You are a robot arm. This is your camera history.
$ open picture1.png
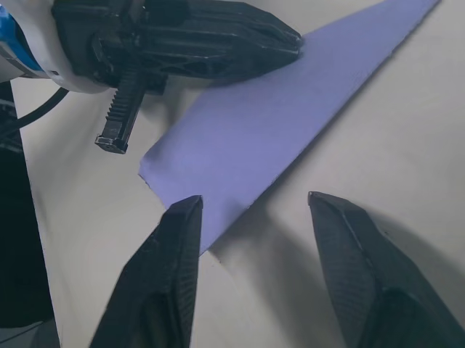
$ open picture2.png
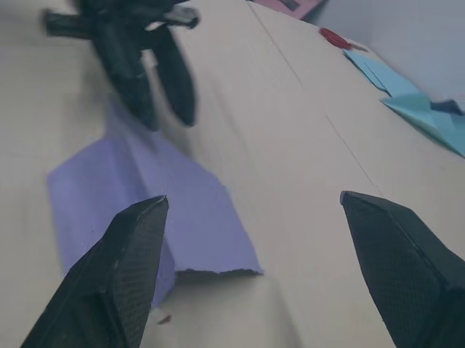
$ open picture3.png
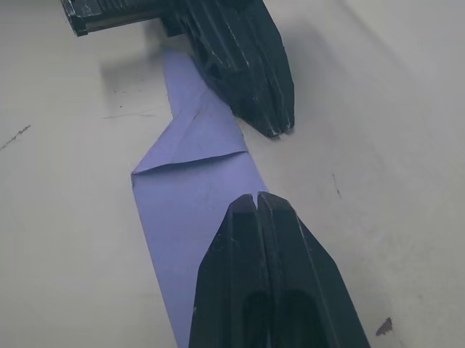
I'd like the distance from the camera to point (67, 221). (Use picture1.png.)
8.6 inches

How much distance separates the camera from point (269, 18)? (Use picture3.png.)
4.6 inches

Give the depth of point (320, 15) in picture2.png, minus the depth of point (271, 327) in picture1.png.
29.8 inches

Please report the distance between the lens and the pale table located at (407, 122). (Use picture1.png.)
4.0 inches

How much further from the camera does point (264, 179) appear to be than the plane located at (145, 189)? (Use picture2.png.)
2.4 inches

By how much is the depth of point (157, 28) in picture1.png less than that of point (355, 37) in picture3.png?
1.3 inches

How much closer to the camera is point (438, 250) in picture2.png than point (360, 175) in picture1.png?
1.6 inches

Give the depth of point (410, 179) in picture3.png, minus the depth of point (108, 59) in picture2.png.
-1.9 inches

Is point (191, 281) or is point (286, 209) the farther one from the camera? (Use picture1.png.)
point (286, 209)

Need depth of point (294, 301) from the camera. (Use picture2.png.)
6.2 inches

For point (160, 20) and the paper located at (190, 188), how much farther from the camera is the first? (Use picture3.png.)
1.9 inches

